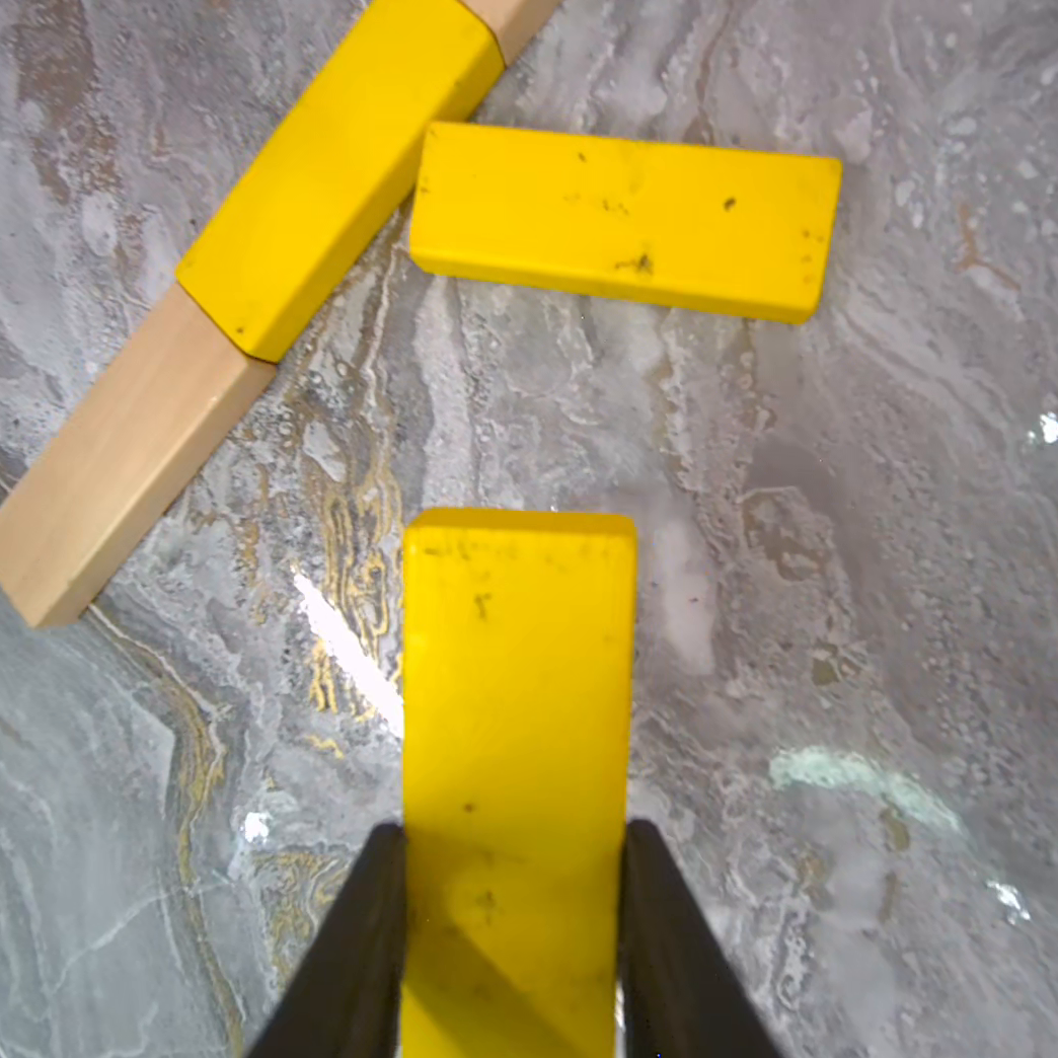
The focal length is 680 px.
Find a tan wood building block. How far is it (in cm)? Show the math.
Location: (176, 391)
Edge pixels: (9, 596), (221, 332)
Size in the image = √((221 - 9)² + (596 - 332)²) = 339 px
True size ≈ 8.8 cm
Distance from the camera = focal length × true size / size in the image = 680 × 8.8 / 339 = 17.7 cm
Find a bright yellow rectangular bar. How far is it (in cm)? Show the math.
Location: (521, 585)
Edge pixels: (404, 801), (624, 802)
Size in the image = √((624 - 404)² + (802 - 801)²) = 220 px
True size ≈ 2.9 cm
Distance from the camera = focal length × true size / size in the image = 680 × 2.9 / 220 = 9.0 cm
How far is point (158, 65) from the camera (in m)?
0.190
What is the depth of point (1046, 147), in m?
0.144
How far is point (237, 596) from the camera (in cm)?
18.2
